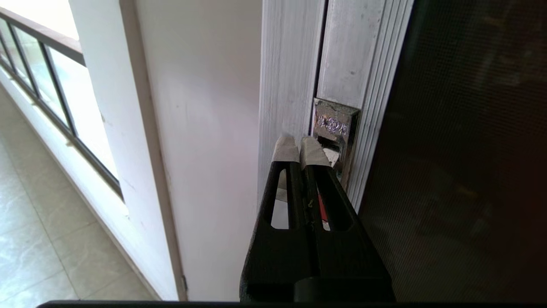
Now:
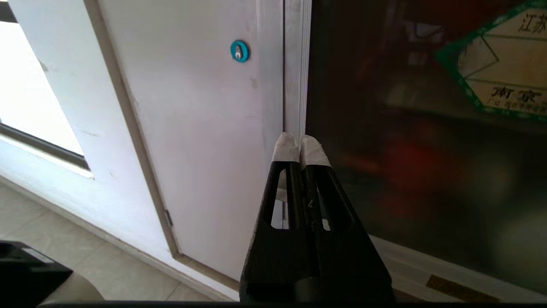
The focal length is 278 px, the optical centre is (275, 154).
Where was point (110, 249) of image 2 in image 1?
[133, 281]
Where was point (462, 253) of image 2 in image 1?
out of view
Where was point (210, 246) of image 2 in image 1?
out of view
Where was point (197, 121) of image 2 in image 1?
[219, 219]
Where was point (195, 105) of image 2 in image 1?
[219, 205]
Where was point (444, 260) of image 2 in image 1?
out of view
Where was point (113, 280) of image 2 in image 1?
out of view
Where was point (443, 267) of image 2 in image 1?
out of view
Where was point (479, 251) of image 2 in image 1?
out of view
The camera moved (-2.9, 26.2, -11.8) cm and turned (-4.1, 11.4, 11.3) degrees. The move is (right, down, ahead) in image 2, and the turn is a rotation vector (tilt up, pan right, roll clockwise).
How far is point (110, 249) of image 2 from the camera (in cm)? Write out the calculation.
Match in image 1: (133, 281)
Lens distortion: small
With the camera's turn undone = (133, 281) rotated by (4.1, -11.4, -11.3) degrees = (92, 304)
Shift in y = 304 - 249 = 55 px
Pixels from centre = 304 - 154 = 150 px
Depth = (focal length · move down - pixels from centre · move ahead) / shift = (278 · 26.2 - 150 · (-11.8)) / 55 = (7283.6 - (-1770)) / 55 = 9053.6 / 55 = 164.6 cm
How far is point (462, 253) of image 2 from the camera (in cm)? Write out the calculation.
Match in image 1: out of view, so can't triangulate
Estimated depth ≈ 41.6 cm
